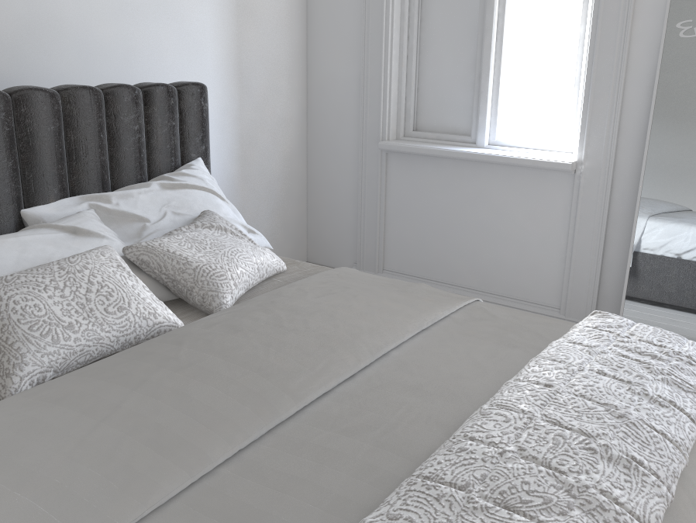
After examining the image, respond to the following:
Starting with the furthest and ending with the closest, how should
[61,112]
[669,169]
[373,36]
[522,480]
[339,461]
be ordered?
[373,36] → [669,169] → [61,112] → [339,461] → [522,480]

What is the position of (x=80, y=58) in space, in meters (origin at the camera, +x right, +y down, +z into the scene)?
(-1.11, -0.85, 2.88)

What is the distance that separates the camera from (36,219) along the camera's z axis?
7.47 ft

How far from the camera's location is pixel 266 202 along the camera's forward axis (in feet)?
13.1

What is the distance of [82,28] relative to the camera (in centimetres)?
286

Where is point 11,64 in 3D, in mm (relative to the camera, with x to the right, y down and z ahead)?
(-1291, -757, 2647)

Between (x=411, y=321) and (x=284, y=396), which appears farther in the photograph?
(x=411, y=321)

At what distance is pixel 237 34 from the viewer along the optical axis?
3564mm

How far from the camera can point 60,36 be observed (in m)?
2.79

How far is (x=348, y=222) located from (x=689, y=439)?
291 centimetres

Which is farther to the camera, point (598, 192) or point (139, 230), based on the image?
point (598, 192)

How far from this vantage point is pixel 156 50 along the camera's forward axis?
3174mm

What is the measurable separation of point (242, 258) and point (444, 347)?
0.76 m

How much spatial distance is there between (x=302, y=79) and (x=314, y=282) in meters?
2.18

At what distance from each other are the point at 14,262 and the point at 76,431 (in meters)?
0.83

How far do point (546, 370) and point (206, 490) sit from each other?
0.79 meters

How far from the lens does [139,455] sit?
1.27m

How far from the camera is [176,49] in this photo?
3264 millimetres

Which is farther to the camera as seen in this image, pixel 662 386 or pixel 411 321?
pixel 411 321

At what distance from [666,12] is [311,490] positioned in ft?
8.58

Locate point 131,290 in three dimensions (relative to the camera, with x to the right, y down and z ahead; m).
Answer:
(-0.58, 0.08, 1.87)

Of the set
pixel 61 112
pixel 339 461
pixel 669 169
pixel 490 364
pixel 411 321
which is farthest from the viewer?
pixel 669 169

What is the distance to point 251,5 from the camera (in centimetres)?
361
